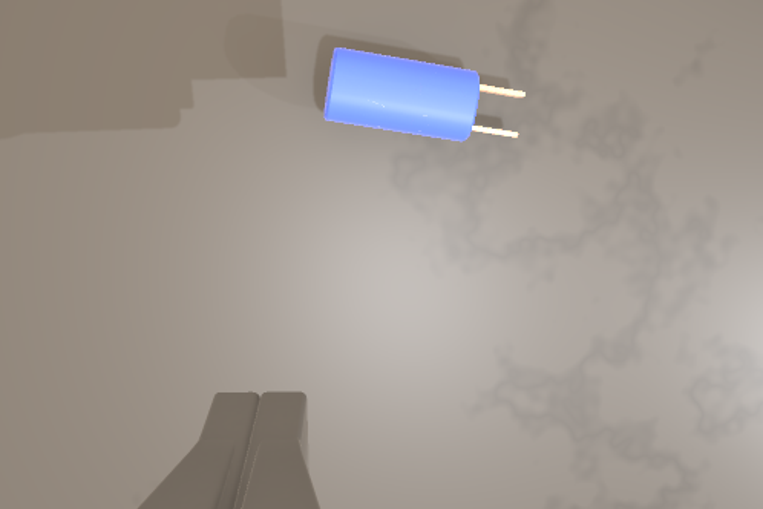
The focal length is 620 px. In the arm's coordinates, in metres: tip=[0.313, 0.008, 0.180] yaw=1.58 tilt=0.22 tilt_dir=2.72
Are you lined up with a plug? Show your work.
Plug: at (406, 95)
Spot straight below the gripper: (286, 234)
Gap right in the image ≈ 0.036 m
Gap up in the image ≈ 0.045 m
Image right, in the arm's axes = (cos(yaw), sin(yaw)) = (cos(1.58), sin(1.58)) = (-0.009, 1.000)
Image up, in the arm's axes = (-sin(yaw), cos(yaw)) = (-1.000, -0.009)
Move = gap right × image right + gap up × image up = 0.036 × (-0.009, 1.000) + 0.045 × (-1.000, -0.009) = (-0.045, 0.036) m
New position = tip + move = (0.313, 0.008) + (-0.045, 0.036) = (0.268, 0.044) m
Length of the move = √((-0.045)² + 0.036²) = 0.058 m
Lined up (within 0.02 m)? 0.058 ≥ 0.02, so no
